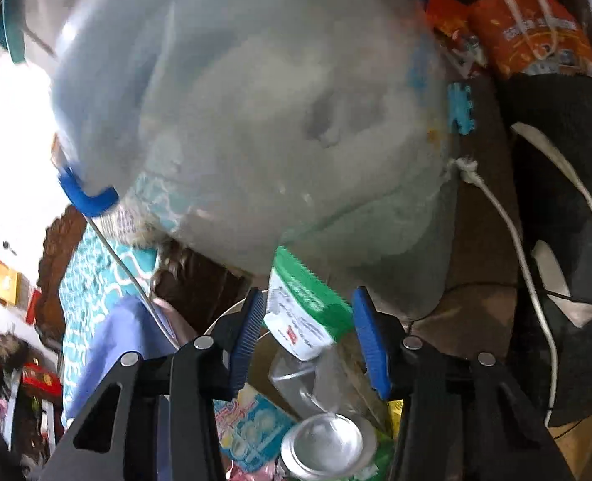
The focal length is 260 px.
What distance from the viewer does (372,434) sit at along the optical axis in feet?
0.43

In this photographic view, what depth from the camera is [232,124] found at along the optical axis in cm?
9.6

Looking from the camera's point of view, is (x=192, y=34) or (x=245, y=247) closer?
(x=192, y=34)

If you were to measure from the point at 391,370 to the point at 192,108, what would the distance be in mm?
119

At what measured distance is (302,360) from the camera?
167 mm

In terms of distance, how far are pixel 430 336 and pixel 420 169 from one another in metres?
0.23

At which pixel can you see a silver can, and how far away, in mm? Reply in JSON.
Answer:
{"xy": [328, 441], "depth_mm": 131}

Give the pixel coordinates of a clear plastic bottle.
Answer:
(308, 379)

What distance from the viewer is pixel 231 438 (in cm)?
15.2

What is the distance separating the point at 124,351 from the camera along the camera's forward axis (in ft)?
1.02

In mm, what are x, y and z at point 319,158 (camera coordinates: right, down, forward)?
(10, -37, 110)

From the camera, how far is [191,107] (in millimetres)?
89

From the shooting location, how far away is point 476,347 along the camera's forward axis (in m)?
0.23

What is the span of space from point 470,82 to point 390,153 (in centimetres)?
61.5

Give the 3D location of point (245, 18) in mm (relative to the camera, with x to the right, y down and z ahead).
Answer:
(-18, -73, 59)

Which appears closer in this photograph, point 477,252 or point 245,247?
point 245,247

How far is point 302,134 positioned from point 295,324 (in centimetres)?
11.3

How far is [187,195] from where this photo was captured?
154mm

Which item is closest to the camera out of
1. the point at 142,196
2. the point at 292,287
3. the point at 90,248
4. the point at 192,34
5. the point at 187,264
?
the point at 192,34
